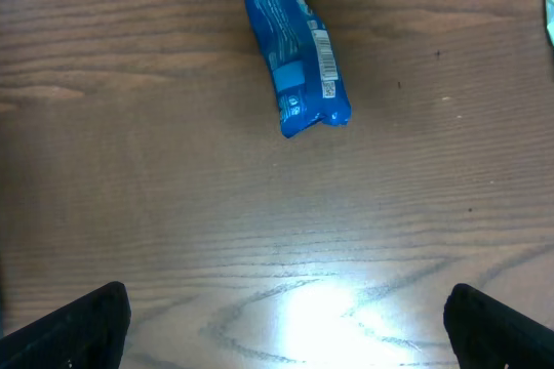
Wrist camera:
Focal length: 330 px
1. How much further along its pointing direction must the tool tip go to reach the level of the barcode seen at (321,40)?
Something like 7.2in.
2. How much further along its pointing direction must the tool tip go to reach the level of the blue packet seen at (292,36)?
Something like 7.2in.
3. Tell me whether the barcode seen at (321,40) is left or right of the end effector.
I'd say right.
